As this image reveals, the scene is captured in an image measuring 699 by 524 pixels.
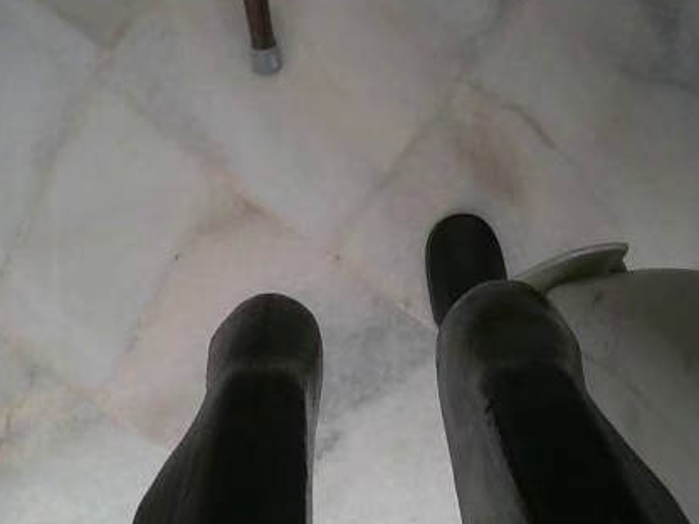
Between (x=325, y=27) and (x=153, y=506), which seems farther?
(x=325, y=27)

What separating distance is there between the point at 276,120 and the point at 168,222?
0.13 m

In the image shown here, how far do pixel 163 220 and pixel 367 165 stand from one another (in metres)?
0.18

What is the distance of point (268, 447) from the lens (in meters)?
0.07

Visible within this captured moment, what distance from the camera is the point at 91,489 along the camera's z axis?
627mm

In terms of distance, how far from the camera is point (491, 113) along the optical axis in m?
0.59

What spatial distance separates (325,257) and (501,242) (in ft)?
0.50

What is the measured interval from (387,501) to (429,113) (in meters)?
0.35

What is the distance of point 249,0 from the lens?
0.54 metres

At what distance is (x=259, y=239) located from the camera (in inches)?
23.80

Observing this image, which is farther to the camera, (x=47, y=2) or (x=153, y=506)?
(x=47, y=2)

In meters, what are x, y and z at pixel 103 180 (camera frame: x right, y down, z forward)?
(-0.218, -0.072, 0.605)

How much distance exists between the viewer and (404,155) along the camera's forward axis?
1.959 feet

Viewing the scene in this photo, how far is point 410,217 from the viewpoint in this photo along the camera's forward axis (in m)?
0.60

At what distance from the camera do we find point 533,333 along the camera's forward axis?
8.3cm

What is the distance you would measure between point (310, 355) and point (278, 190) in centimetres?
51.9

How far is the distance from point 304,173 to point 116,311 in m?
0.21

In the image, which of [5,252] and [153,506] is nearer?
[153,506]

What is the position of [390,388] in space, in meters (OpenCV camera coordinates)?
(0.036, 0.114, 0.609)

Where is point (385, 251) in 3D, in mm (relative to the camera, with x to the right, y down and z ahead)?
(31, -9, 602)

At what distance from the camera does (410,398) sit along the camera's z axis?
609 millimetres
